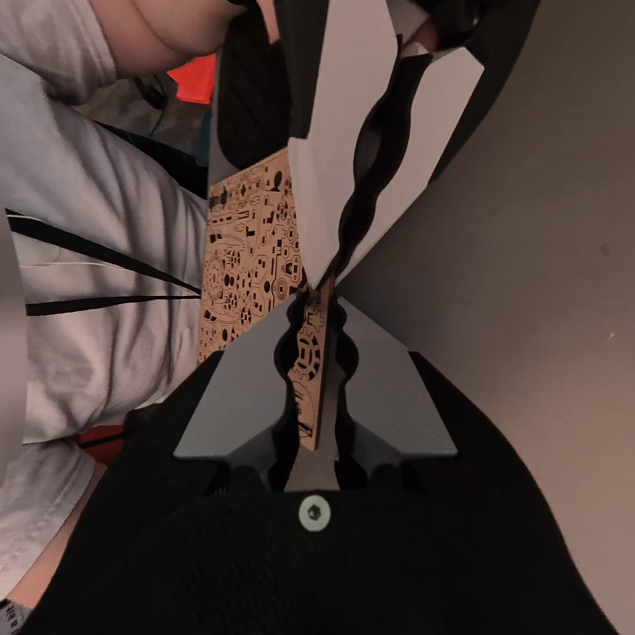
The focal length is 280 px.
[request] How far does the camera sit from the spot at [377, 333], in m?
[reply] 0.103 meters
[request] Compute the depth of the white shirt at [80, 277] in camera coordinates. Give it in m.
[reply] 0.261 meters
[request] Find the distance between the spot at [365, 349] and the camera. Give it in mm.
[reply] 95 millimeters
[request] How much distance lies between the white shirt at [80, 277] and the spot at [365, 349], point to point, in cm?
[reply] 29.4 centimeters
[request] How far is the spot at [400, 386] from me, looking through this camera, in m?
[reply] 0.081 meters
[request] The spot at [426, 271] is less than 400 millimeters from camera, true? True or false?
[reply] True
